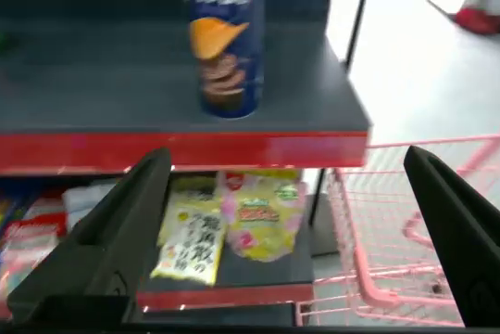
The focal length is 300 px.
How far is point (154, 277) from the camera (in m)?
0.62
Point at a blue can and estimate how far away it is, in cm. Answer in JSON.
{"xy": [228, 19], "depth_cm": 24.6}
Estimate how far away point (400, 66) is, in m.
2.34
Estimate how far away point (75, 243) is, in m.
0.07
